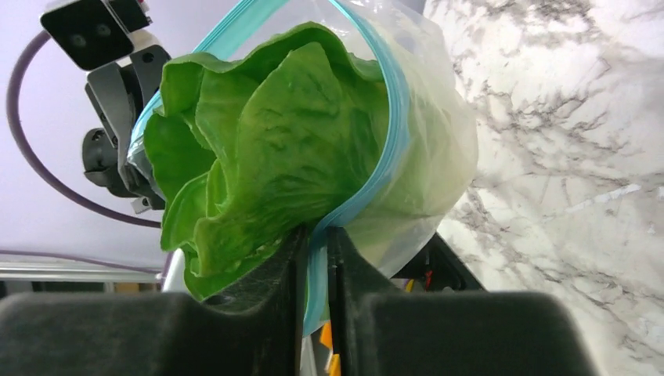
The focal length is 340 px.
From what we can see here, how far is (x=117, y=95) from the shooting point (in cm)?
20.9

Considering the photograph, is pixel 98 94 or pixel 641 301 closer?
pixel 98 94

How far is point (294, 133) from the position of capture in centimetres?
12.7

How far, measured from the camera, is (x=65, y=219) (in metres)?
0.65

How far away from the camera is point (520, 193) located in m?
0.35

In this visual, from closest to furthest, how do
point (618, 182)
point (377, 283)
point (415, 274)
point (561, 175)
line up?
point (377, 283) < point (618, 182) < point (561, 175) < point (415, 274)

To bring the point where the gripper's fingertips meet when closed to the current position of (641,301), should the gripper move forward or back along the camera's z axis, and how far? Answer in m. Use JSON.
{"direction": "forward", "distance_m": 0.087}

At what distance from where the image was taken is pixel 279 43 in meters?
0.13

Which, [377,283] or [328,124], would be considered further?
[328,124]

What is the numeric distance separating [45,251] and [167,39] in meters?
0.48

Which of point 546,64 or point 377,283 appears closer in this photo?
point 377,283

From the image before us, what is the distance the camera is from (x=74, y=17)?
221mm

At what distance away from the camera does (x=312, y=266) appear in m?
0.14

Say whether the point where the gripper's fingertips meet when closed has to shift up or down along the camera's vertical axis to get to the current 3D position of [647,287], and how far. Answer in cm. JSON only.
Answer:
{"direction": "down", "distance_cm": 5.0}

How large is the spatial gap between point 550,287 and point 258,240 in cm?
29.4

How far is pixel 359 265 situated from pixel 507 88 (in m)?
0.37

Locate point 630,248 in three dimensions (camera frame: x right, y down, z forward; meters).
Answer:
(0.217, 0.043, 0.246)

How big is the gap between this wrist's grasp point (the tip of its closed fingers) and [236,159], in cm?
4.8

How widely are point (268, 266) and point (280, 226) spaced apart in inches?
1.70

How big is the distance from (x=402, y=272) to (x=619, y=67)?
1.137 feet

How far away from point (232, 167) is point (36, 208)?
2.392 feet

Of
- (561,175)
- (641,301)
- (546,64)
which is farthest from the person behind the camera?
(546,64)

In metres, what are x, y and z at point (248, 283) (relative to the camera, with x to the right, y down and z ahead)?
(-0.021, 0.023, 0.085)

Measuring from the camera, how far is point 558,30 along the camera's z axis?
321 mm

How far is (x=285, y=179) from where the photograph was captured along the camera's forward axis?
5.10 inches

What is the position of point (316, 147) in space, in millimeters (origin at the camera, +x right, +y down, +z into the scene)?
(-7, -17, 132)

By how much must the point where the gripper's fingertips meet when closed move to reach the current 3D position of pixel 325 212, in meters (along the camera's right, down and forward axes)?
(0.003, -0.009, -0.007)
